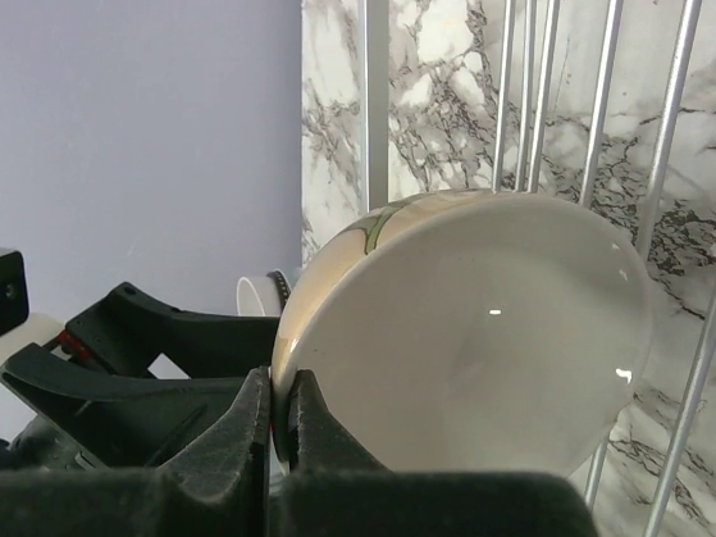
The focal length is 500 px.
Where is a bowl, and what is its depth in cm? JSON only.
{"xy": [471, 333], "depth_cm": 17.3}
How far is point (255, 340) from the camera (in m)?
0.304
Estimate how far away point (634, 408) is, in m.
0.213
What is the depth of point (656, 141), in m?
0.184
